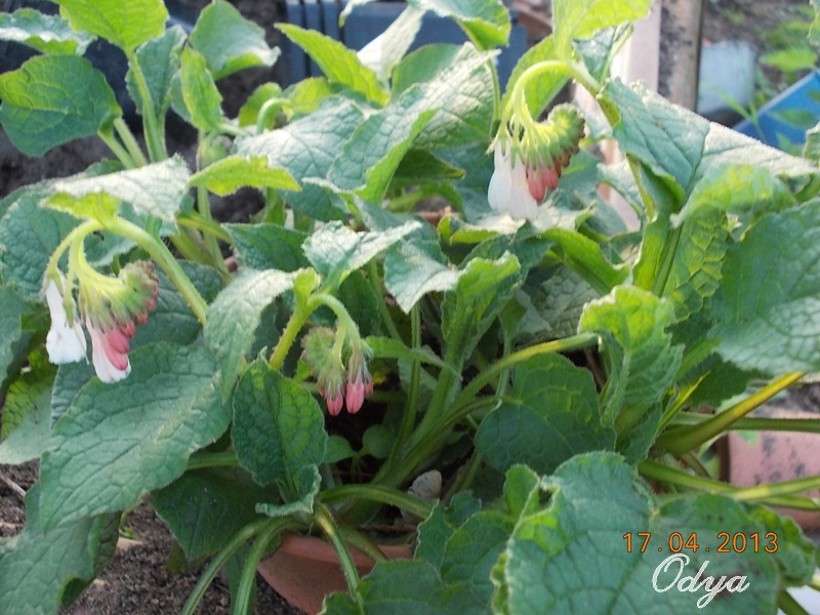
[INFO] nearer item, the drooping flower cluster at (99, 316) vs the green stem at (723, 418): The drooping flower cluster
[INFO] depth at the young leaf at (130, 434): 18.3 inches
[INFO] est. distance the drooping flower cluster at (99, 316) to the young leaf at (130, 434): 1.9 inches
